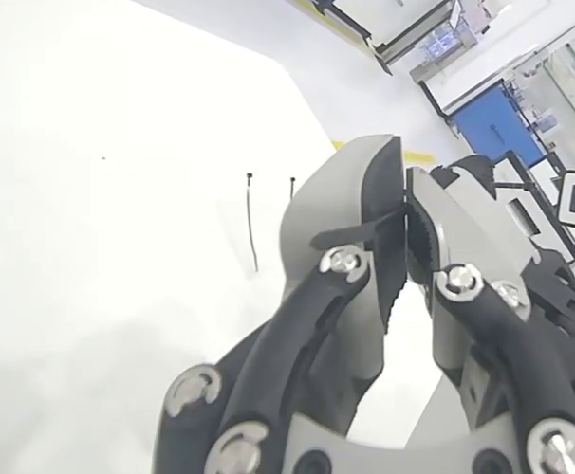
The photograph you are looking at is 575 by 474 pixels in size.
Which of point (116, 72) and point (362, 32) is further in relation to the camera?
point (362, 32)

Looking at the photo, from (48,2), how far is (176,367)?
0.341 m

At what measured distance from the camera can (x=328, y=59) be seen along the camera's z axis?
8.454 ft

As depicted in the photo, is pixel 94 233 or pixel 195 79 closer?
pixel 94 233

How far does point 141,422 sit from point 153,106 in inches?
11.27

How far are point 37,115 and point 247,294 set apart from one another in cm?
21.9

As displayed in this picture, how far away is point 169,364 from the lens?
0.349m

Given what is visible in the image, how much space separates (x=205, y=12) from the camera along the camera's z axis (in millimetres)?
1743

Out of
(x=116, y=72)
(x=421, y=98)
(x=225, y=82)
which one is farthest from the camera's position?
(x=421, y=98)

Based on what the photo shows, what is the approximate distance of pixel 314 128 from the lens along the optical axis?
706 millimetres

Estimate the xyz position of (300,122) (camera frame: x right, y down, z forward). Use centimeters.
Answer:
(1.9, -18.0, 67.9)

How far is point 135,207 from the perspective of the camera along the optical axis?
39.2cm

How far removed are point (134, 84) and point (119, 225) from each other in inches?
6.41

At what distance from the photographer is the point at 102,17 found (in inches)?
18.25

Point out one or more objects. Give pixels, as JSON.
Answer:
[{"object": "thin black zip tie", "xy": [346, 237]}]

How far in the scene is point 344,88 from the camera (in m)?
2.551

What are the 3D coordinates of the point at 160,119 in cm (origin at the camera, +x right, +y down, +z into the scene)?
(-12.3, -11.9, 46.1)

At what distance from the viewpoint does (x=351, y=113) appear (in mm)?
2411
